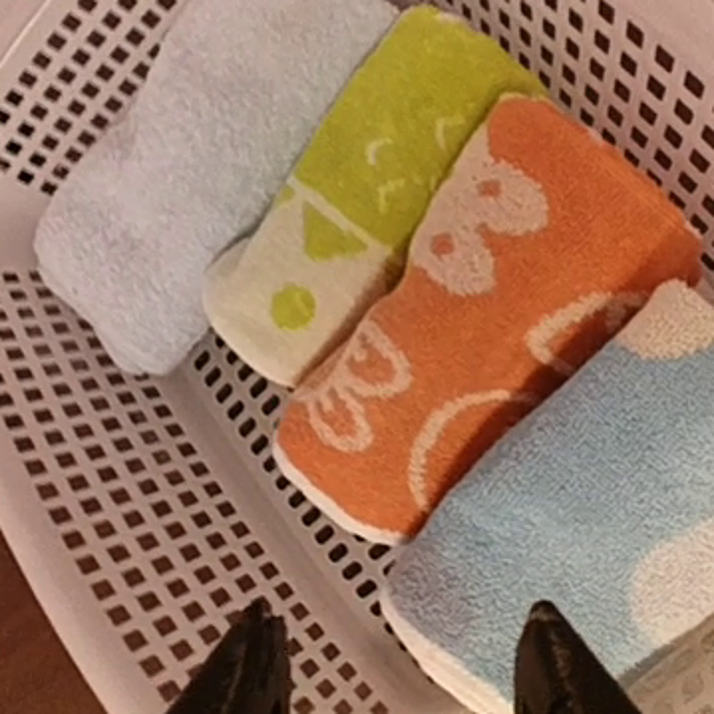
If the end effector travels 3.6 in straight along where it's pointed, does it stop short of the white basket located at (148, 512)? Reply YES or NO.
YES.
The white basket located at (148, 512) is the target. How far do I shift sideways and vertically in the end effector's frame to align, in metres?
Left by 0.094 m, down by 0.091 m.
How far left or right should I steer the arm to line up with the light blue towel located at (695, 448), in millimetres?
Right by 74 mm.
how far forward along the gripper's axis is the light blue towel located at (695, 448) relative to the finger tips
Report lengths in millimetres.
Approximately 60 mm.
